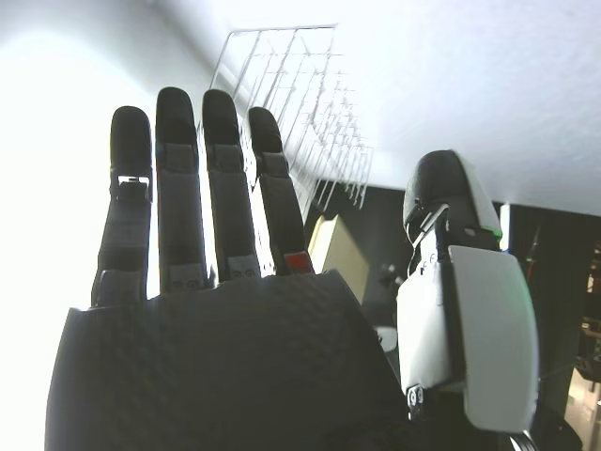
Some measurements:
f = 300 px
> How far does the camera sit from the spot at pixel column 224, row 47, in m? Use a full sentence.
From the viewpoint of this photo, the spot at pixel column 224, row 47 is 0.317 meters away.
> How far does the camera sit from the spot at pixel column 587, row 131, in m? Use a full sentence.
From the viewpoint of this photo, the spot at pixel column 587, row 131 is 0.296 meters away.
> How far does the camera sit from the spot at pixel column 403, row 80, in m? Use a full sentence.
From the viewpoint of this photo, the spot at pixel column 403, row 80 is 0.308 meters away.
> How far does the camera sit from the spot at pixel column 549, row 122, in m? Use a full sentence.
From the viewpoint of this photo, the spot at pixel column 549, row 122 is 0.302 meters away.
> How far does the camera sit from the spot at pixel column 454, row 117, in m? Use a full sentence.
From the viewpoint of this photo, the spot at pixel column 454, row 117 is 0.343 meters away.
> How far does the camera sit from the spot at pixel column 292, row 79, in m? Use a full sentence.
From the viewpoint of this photo, the spot at pixel column 292, row 79 is 0.352 meters away.
